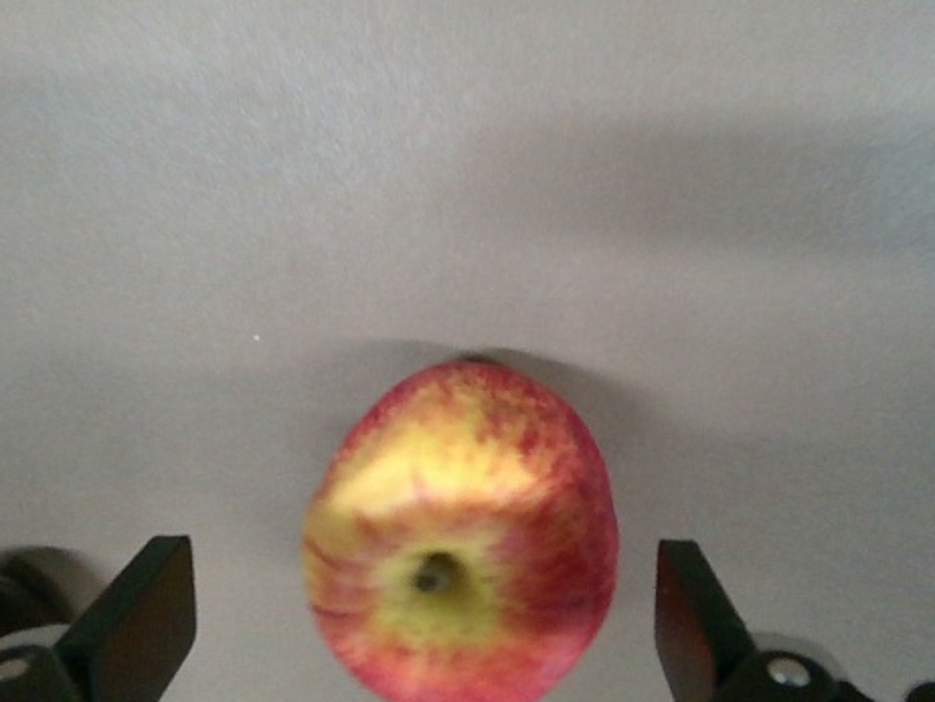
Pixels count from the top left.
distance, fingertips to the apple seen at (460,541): 0.7 in
